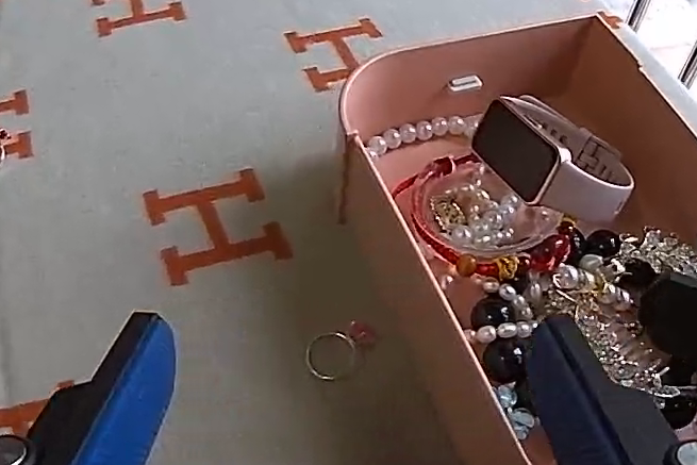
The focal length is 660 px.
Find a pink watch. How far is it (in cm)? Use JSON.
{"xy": [550, 161], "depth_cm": 21.5}
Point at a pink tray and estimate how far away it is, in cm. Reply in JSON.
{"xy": [686, 170], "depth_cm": 23.2}
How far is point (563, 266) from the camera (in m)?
0.218
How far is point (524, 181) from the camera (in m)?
0.224
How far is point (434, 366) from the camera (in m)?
0.194
